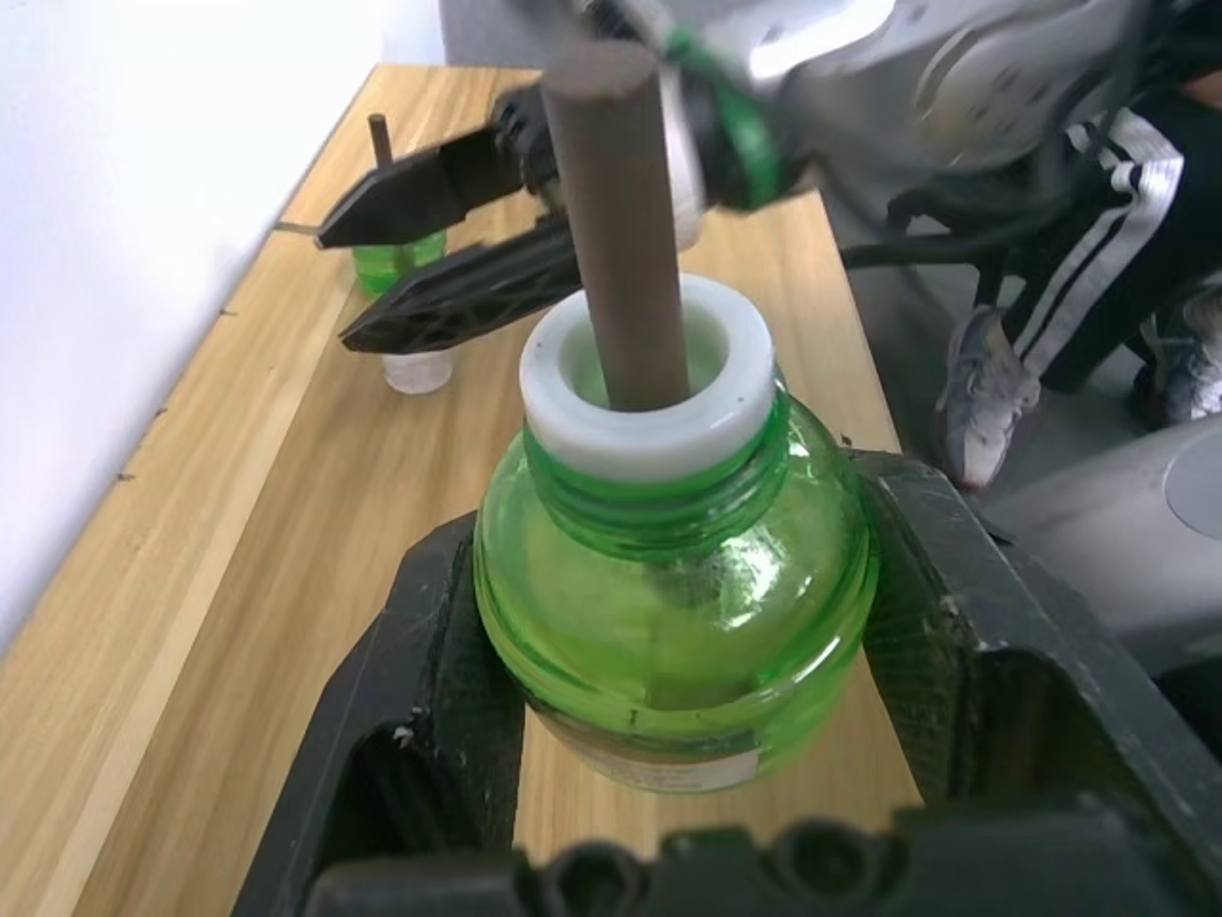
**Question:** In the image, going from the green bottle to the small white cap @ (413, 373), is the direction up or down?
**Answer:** Up.

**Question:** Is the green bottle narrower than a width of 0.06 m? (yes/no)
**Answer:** Yes.

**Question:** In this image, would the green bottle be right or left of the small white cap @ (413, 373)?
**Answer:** Right.

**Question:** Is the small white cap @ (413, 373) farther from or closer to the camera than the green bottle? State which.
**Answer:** Farther.

